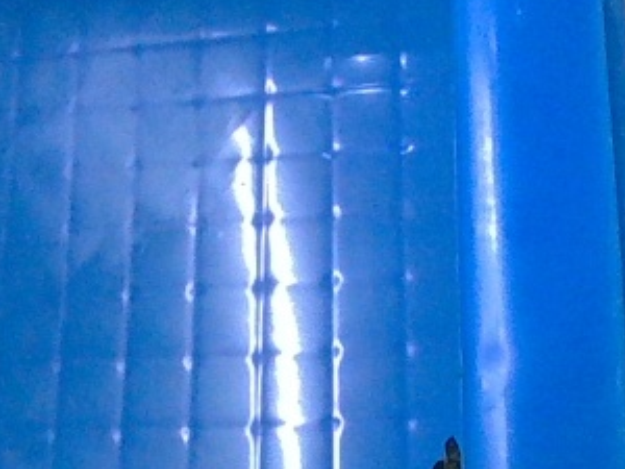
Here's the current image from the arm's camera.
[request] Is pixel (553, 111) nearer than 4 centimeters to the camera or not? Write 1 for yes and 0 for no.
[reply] 0
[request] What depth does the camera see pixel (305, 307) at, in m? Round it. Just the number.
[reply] 0.25
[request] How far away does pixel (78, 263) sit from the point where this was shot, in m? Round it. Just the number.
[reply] 0.27
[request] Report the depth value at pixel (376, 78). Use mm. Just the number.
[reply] 262
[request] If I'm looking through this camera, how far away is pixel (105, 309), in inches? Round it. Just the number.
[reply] 10
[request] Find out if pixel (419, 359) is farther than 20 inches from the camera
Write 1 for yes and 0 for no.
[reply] 0
